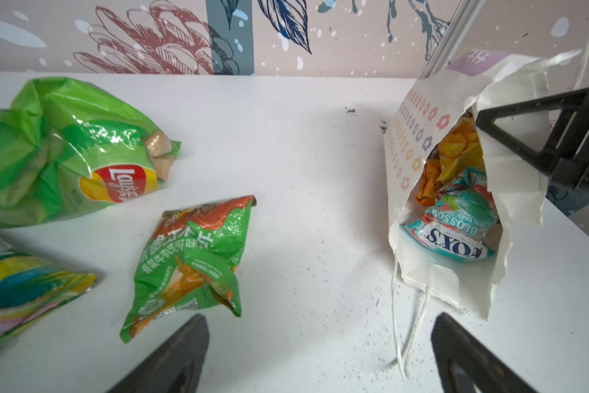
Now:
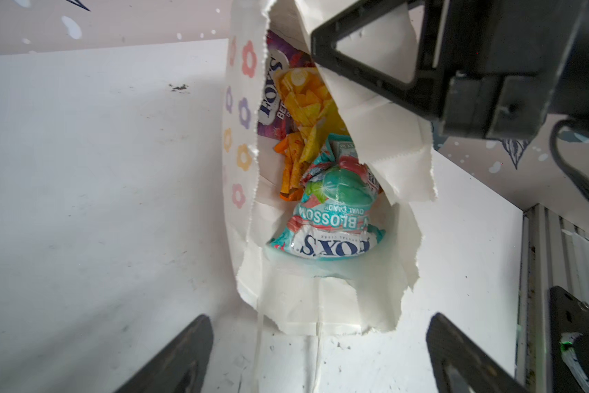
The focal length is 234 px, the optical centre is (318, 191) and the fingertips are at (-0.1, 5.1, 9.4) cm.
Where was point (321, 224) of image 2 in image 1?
[449, 224]
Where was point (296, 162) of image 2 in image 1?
[433, 179]
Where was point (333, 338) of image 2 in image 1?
[436, 300]
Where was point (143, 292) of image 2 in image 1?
[330, 228]
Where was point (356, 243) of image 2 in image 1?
[471, 247]
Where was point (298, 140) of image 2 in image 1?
[436, 165]
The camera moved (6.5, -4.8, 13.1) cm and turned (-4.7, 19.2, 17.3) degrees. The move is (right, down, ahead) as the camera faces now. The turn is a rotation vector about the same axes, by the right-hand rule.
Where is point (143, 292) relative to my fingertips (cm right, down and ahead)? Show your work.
Match in image 1: (330, 228)
Lens distortion: small
Corrected for the turn = (330, 228) rotated by (4.7, -19.2, -17.3) degrees = (259, 216)
Disparity in x = 259 - 143 = 116 px
Pixels from centre = 259 - 318 = -59 px
Depth = (focal length × move right - pixels from centre × move ahead) / disparity = (234 × 6.5 - (-59) × 13.1) / 116 = (1521 - (-772.9)) / 116 = 2293.9 / 116 = 19.8 cm
Right of the camera ≈ -14.9 cm
Down from the camera ≈ 8.0 cm
Offset = (right, down, depth) - fingertips = (-14.9, 8.0, 19.8) - (-0.1, 5.1, 9.4) = (-14.8, 2.9, 10.4) cm
Is that point where the fingertips would close? no
